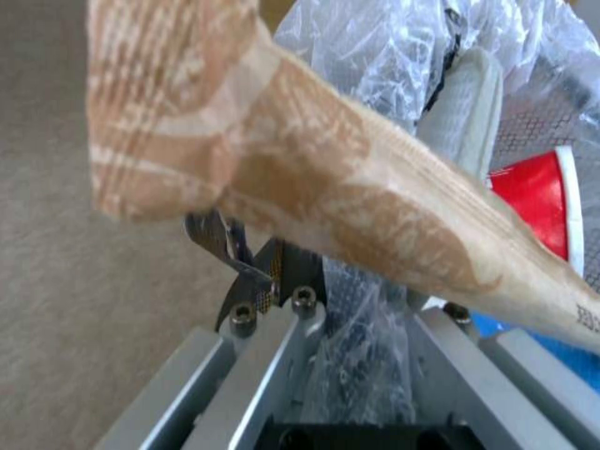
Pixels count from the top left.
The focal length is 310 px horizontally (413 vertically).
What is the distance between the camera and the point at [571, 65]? about 0.139 metres
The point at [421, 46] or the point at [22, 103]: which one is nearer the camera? the point at [421, 46]
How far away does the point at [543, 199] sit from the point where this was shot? about 0.171 metres
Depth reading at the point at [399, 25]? about 0.109 metres
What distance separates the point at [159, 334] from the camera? about 0.403 metres
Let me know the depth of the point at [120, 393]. about 0.365 metres
